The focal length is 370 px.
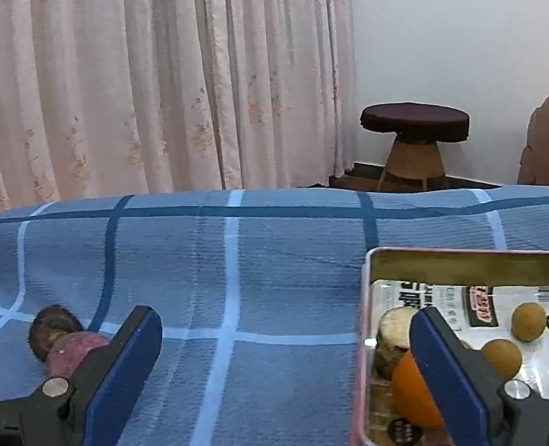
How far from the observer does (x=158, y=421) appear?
0.588ft

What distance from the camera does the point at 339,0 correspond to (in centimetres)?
199.8

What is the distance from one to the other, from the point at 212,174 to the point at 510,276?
4.079ft

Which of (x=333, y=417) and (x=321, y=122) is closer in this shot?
(x=333, y=417)

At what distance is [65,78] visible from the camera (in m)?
0.884

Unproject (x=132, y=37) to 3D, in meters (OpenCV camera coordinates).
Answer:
(-0.467, -0.600, 1.041)

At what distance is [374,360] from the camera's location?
0.201 m

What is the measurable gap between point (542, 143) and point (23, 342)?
6.101ft

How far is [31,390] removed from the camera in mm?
191

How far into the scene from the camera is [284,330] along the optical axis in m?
0.244

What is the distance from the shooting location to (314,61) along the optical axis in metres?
1.936

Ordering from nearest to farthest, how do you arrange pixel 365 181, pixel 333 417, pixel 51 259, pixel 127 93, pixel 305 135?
pixel 333 417
pixel 51 259
pixel 127 93
pixel 305 135
pixel 365 181

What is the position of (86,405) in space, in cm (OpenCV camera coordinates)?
(-4.0, 3.9, 6.6)

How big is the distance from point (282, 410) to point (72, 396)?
0.143 m

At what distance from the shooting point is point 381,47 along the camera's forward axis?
7.269ft

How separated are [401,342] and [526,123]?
7.888 feet

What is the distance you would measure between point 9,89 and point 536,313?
3.618ft

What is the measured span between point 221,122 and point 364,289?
1335 millimetres

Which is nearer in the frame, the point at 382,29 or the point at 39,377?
the point at 39,377

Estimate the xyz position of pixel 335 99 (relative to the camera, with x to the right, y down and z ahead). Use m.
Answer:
(0.372, -0.759, 2.190)

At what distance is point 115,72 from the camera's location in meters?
1.013

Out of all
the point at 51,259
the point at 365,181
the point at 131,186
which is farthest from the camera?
the point at 365,181

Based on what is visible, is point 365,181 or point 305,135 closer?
point 305,135
